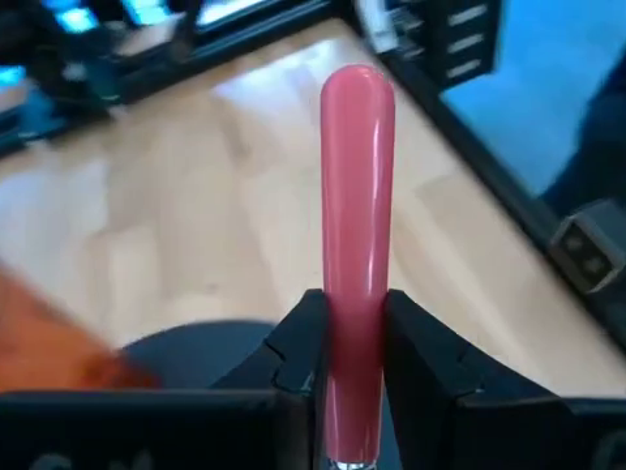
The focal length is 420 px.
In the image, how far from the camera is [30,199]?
485mm

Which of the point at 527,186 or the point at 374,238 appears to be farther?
the point at 527,186

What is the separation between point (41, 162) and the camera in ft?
1.70

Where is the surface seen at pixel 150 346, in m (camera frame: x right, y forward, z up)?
(-0.133, 0.343, -0.091)

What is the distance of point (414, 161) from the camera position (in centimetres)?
38.8

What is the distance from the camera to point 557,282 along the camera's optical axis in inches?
11.81

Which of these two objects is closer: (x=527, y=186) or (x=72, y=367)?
(x=72, y=367)

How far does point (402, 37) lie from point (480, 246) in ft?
0.96

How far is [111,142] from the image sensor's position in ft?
1.67

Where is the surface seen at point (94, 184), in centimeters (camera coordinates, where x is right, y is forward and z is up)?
(-24.6, 47.4, 5.6)

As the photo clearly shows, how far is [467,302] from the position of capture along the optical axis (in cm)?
30.6

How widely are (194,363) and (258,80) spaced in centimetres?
34.3

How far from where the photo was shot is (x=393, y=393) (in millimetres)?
85

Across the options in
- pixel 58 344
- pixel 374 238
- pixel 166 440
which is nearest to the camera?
pixel 166 440

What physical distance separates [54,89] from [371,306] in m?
0.55

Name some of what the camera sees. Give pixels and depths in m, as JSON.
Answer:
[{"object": "smooth pink handle", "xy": [355, 235], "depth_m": 0.094}]

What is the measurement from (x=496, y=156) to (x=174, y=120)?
0.36 m

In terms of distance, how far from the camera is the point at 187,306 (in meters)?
0.36
